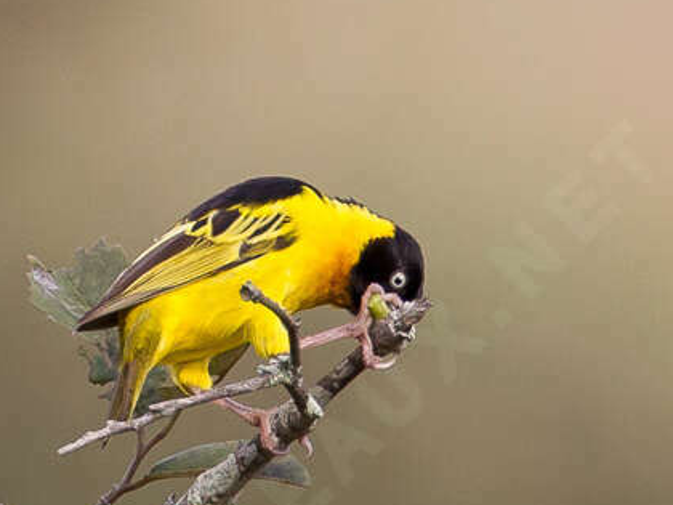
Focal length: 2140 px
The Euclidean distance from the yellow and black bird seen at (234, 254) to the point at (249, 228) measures fourteen millimetres.
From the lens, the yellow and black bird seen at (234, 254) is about seven hundred thirty-nine millimetres away.
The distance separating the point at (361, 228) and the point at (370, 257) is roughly thirteen millimetres.
